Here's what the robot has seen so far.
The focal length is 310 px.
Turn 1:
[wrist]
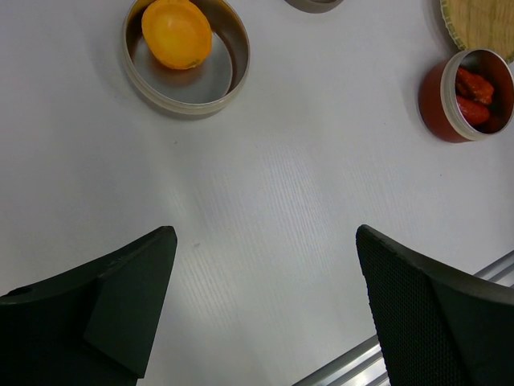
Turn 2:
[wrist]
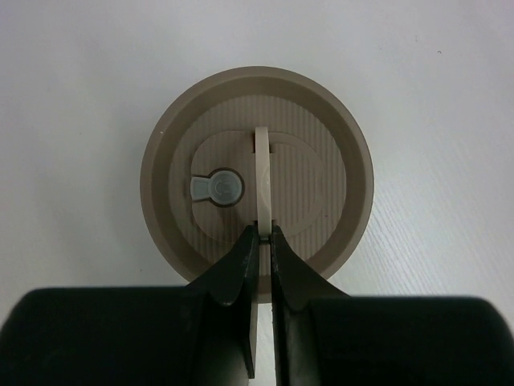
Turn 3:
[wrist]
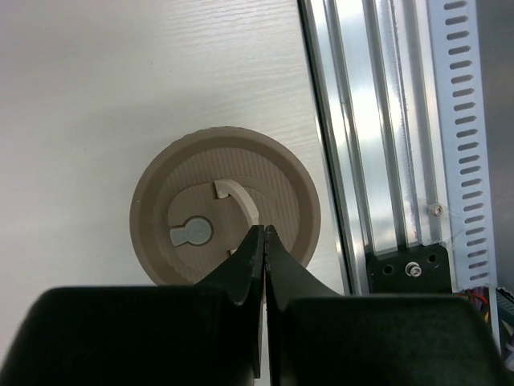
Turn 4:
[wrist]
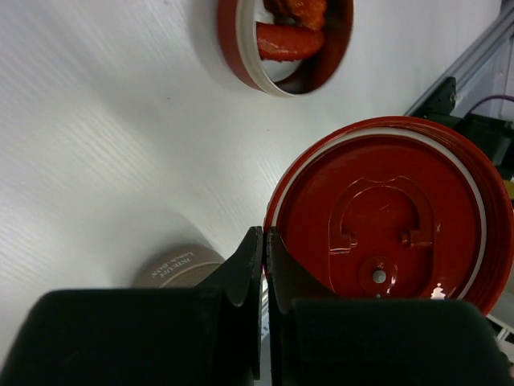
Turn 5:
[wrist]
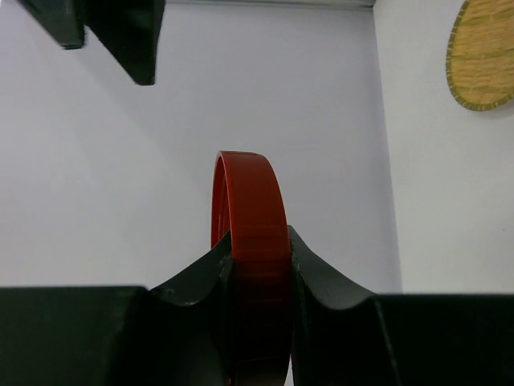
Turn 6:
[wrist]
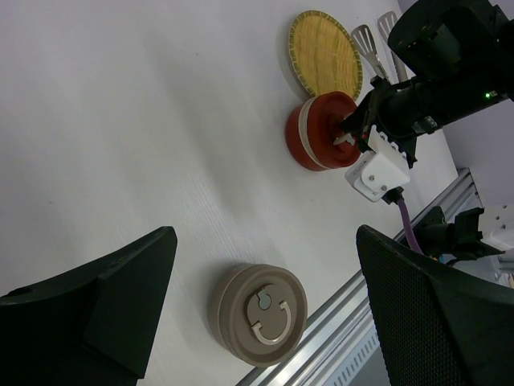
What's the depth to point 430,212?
Roughly 700 millimetres.
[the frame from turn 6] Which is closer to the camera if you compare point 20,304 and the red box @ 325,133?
Point 20,304.
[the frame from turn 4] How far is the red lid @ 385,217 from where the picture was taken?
Roughly 150 millimetres.
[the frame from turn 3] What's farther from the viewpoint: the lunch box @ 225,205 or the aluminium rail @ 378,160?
The aluminium rail.
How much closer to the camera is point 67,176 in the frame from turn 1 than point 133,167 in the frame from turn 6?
79 millimetres.
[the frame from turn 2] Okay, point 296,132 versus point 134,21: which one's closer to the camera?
Point 296,132.
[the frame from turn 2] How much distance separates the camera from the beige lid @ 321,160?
Roughly 162 millimetres.
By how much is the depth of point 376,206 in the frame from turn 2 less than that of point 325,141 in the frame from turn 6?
225 millimetres.
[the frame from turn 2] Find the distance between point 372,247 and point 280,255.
Roughly 145 millimetres.
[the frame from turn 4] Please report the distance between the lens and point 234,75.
Roughly 284 millimetres.
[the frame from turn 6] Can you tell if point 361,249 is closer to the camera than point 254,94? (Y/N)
Y.
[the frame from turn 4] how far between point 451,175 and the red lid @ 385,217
Roughly 38 millimetres.
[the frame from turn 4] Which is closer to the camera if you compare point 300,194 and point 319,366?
Point 319,366.
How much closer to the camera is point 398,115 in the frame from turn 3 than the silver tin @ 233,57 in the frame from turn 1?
77 millimetres.
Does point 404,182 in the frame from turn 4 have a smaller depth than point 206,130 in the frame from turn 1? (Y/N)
Y.
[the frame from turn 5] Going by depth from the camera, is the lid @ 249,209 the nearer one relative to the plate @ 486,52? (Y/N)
Y.
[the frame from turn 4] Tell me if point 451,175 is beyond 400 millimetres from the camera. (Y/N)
N.
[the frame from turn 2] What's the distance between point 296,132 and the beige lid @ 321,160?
Roughly 20 millimetres.
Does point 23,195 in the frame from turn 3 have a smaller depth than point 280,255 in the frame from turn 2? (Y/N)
N.
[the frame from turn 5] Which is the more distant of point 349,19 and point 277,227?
Point 349,19.
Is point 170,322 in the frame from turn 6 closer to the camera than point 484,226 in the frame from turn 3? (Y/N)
N.
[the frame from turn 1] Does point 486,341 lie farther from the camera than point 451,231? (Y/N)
N.
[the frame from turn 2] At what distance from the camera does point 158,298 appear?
Roughly 34 millimetres.
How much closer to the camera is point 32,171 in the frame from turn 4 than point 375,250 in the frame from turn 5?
469 millimetres.
